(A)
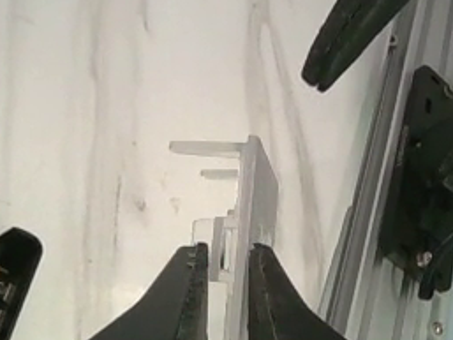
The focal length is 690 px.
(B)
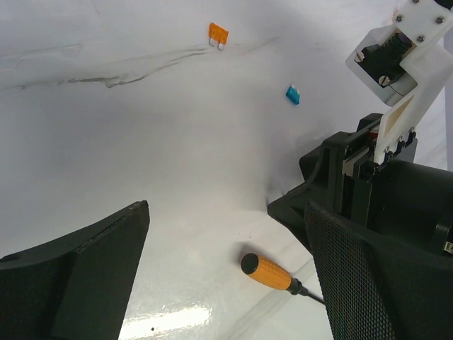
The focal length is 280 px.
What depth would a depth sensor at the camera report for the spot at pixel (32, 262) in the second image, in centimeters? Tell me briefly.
Approximately 6.8 cm.
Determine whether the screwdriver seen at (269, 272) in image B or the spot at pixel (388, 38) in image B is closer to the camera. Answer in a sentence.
That's the spot at pixel (388, 38) in image B.
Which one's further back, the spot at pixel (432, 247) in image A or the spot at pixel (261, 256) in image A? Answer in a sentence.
The spot at pixel (432, 247) in image A is the more distant one.
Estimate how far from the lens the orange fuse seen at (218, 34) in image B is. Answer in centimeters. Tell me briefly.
Approximately 24.9 cm.
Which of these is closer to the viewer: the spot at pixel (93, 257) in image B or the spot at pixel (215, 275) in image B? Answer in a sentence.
The nearer one is the spot at pixel (93, 257) in image B.
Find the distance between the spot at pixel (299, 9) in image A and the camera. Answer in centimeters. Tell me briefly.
About 53.2 cm.
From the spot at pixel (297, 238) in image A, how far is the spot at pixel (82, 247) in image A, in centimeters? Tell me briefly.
Somewhere around 15.2 cm.
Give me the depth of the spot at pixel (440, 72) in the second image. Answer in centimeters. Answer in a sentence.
That's 15.6 cm.
